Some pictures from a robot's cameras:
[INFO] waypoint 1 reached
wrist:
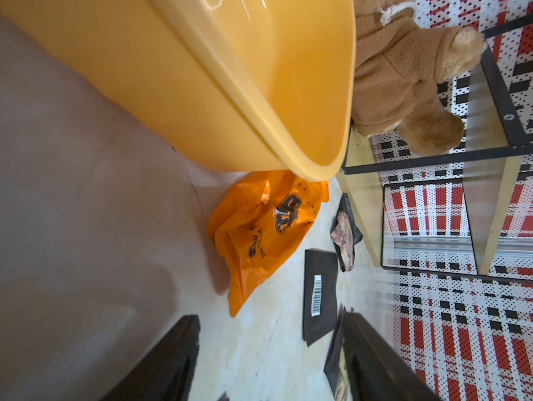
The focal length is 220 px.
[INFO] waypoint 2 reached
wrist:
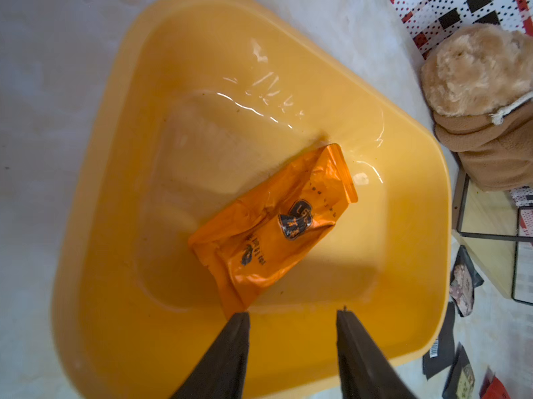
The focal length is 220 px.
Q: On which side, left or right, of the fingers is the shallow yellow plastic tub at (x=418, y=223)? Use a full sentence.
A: Relative to the gripper, the shallow yellow plastic tub at (x=418, y=223) is on the right.
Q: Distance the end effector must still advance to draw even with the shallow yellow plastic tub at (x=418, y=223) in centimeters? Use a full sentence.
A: Looking down the gripper's axis, the fingertips are behind the shallow yellow plastic tub at (x=418, y=223) by 12.2 centimetres.
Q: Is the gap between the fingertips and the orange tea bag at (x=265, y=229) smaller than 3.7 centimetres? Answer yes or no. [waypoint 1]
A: No
